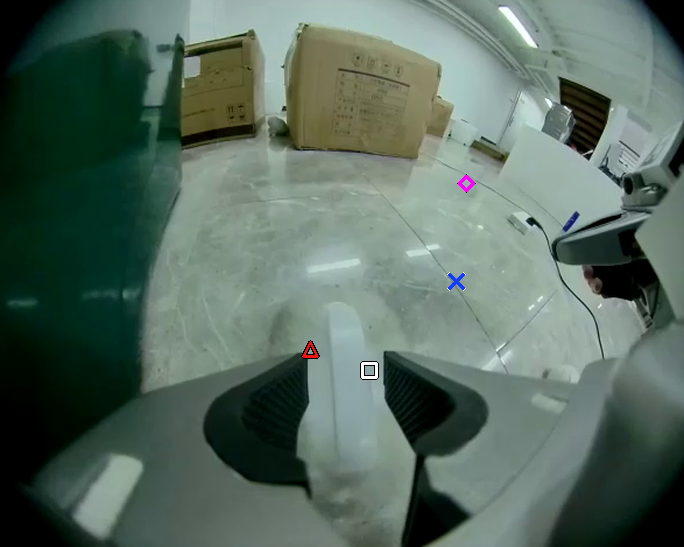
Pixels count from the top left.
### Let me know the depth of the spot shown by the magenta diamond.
~0.626 metres

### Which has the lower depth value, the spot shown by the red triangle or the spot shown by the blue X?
The spot shown by the red triangle

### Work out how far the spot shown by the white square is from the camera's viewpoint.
~0.149 metres

